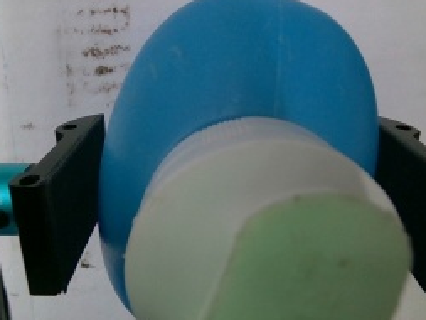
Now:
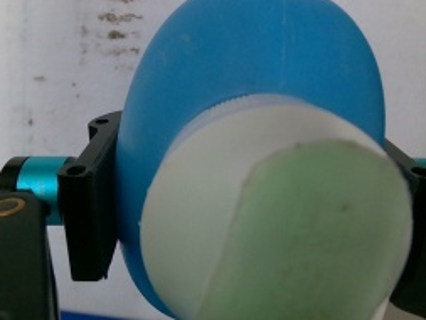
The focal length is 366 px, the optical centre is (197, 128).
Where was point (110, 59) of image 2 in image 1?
[100, 97]
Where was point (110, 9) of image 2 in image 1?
[93, 43]
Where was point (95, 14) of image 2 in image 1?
[78, 51]
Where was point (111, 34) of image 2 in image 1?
[98, 70]
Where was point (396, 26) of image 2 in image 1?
[412, 22]
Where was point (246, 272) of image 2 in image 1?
moved
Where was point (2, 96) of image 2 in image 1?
out of view
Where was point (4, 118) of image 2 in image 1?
out of view
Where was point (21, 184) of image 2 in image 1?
on the gripper
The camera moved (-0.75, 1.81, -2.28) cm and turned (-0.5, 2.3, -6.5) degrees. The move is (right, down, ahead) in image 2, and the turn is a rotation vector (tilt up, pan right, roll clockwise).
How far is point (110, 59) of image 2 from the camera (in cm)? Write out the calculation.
Match in image 1: (100, 97)
Lens distortion: small
With the camera's turn undone = (100, 97) rotated by (0.5, -2.3, 6.5) degrees = (88, 82)
Parallax in y = 82 - 59 = 23 px
Pixels from centre = 82 - 128 = -46 px
Depth = (focal length × move down - pixels from centre × move ahead) / parallax = (366 × 1.81 - (-46) × (-2.28)) / 23 = (662.46 - 104.88) / 23 = 557.58 / 23 = 24.2 cm
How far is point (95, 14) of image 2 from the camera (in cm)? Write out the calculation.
Match in image 1: (78, 51)
Lens distortion: small
With the camera's turn undone = (78, 51) rotated by (0.5, -2.3, 6.5) degrees = (71, 33)
Parallax in x = 71 - 95 = -24 px
Pixels from centre = 71 - 197 = -126 px
Depth = (focal length × move right - pixels from centre × move ahead) / parallax = (366 × (-0.75) - (-126) × (-2.28)) / (-24) = (-274.5 - 287.28) / (-24) = -561.78 / (-24) = 23.4 cm
